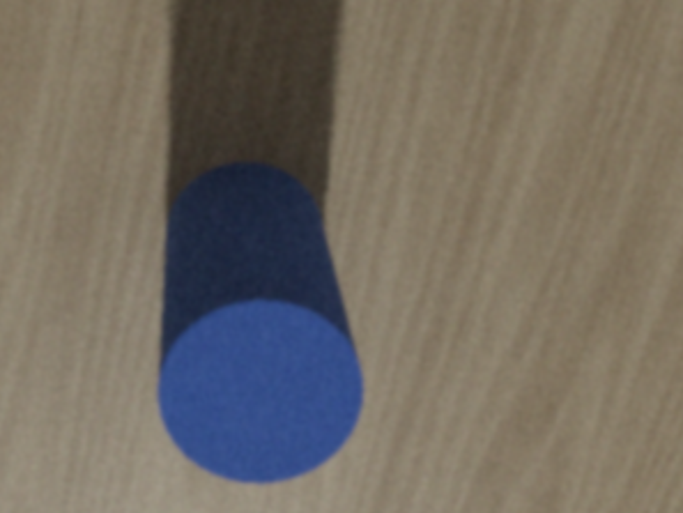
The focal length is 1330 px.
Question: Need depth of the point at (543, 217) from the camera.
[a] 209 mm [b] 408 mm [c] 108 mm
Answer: a

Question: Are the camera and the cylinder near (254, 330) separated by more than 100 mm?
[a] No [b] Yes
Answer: b

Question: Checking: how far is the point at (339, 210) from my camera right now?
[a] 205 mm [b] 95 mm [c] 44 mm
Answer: a

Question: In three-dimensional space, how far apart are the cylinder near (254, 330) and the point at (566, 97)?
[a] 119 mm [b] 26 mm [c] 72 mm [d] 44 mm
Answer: c

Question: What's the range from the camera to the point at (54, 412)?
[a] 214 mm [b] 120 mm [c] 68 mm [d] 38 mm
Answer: a

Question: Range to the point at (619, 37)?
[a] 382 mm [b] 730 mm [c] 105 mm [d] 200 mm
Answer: d

